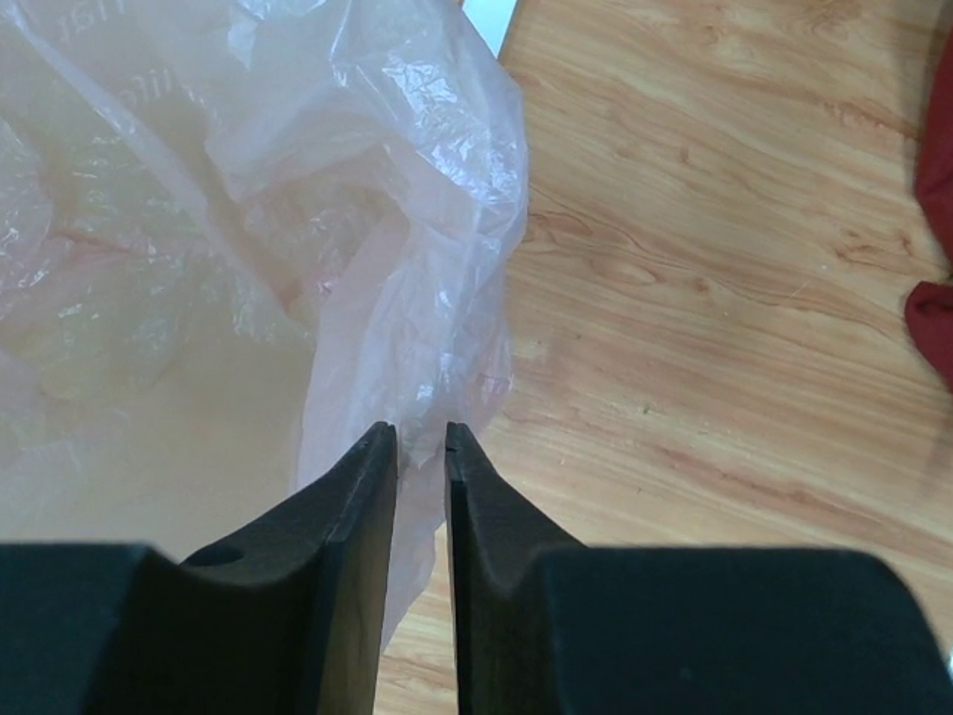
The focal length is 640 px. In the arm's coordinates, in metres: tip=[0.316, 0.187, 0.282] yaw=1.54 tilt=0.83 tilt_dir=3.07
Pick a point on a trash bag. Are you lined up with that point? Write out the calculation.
Trash bag: pixel (173, 201)
Where the gripper would land if lowered straight down: (419, 437)
Offset right in the picture ≈ -0.116 m
Offset up in the picture ≈ 0.084 m
Picture right, in the arm's axes = (cos(yaw), sin(yaw)) = (cos(1.54), sin(1.54)) = (0.031, 1.000)
Picture up, in the arm's axes = (-sin(yaw), cos(yaw)) = (-1.000, 0.031)
Move = offset right * picture right + offset up * picture up = -0.116 * (0.031, 1.000) + 0.084 * (-1.000, 0.031) = (-0.088, -0.113) m
Goal = tip + move = (0.316, 0.187) + (-0.088, -0.113) = (0.228, 0.074) m
Distance to move = sqrt((-0.088)^2 + (-0.113)^2) = 0.143 m
Lined up (within 0.02 m)? 0.143 >= 0.02, so no
